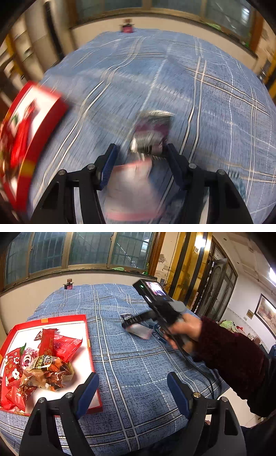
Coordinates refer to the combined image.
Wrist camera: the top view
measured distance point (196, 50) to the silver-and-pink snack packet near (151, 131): 26.0 cm
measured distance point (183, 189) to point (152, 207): 5.5 cm
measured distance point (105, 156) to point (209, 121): 15.0 cm
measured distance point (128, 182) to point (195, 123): 11.7 cm
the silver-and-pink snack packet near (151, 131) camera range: 11.7 cm
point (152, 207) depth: 8.5 cm
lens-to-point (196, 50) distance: 21.1 cm
